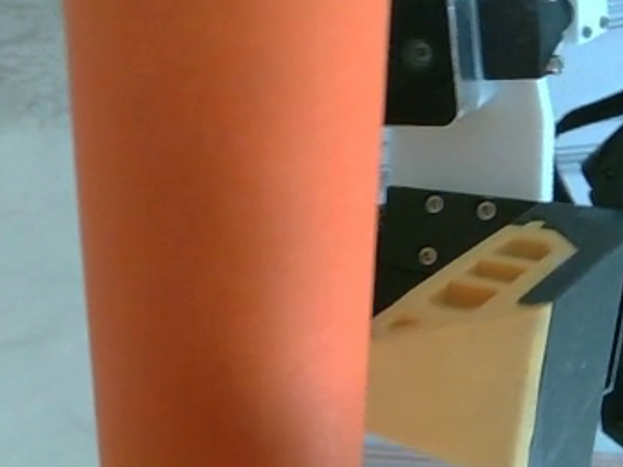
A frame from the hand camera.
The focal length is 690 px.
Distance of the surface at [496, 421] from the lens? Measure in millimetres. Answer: Around 127 mm.
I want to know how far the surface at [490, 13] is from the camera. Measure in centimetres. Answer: Around 18.6 cm.
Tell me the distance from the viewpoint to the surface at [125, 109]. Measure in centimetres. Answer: Around 3.9 cm.
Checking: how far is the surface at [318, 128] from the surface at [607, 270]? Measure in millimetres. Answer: Around 121 mm.
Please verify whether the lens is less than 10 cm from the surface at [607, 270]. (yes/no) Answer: No.
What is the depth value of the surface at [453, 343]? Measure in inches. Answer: Around 4.9 in.
